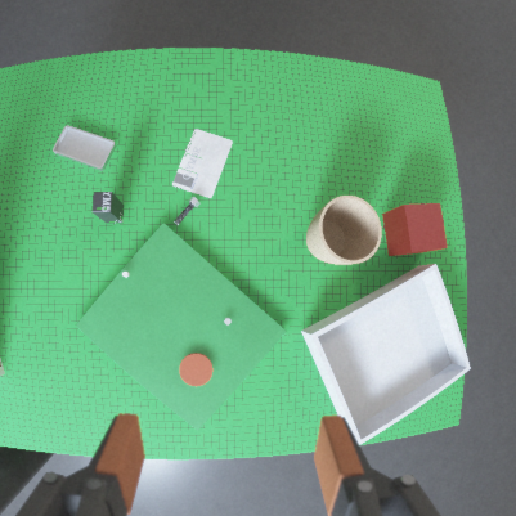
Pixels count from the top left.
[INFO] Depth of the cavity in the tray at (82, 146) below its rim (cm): 0.8
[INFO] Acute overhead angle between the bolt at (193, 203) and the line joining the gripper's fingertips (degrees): 51
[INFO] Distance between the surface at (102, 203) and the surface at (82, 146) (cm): 13.0
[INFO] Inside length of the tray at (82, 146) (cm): 7.7
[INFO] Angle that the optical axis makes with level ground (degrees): 79
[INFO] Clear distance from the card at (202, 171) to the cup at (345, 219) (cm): 12.7
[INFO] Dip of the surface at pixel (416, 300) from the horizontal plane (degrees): 0
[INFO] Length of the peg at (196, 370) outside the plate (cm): 0.7
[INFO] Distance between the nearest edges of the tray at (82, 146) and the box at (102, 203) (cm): 4.9
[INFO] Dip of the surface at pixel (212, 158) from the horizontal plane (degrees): 0
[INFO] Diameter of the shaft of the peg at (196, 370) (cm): 4.0
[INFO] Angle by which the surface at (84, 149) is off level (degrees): 0
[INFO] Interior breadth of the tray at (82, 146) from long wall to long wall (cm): 3.7
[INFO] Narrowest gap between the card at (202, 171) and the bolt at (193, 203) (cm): 0.8
